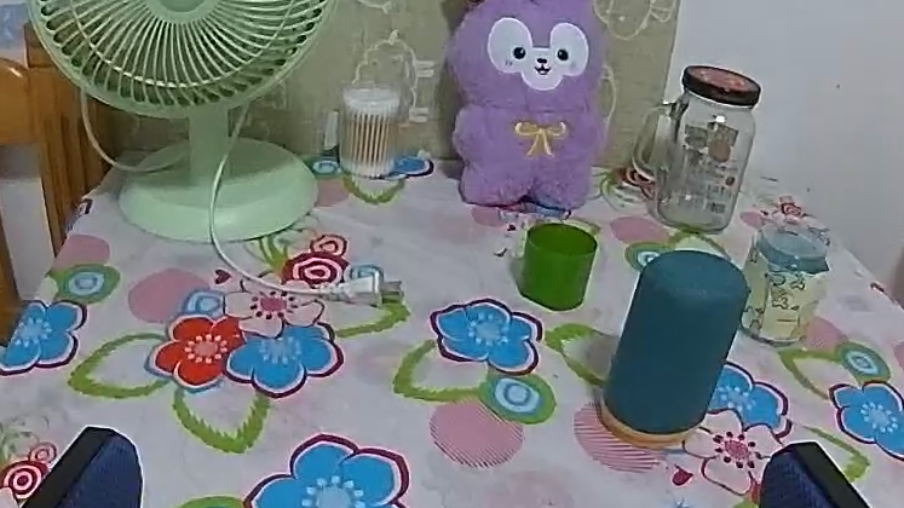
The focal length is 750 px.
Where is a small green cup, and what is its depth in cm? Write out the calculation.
Pixel: (557, 266)
Endpoints: (542, 308), (564, 222)
Size in pixels = √((564 - 542)² + (308 - 222)²) = 89 px
True size ≈ 6.6 cm
Depth = focal length × true size / size in pixels = 750 × 6.6 / 89 = 55.6 cm
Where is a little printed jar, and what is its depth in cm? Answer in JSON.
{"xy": [787, 281], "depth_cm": 48.7}
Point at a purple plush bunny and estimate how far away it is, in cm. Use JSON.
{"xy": [530, 93], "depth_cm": 63.1}
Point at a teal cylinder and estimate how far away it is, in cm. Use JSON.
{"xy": [675, 347], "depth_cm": 38.4}
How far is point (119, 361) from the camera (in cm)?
43.3
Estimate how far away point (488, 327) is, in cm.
50.8
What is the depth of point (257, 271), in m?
0.538
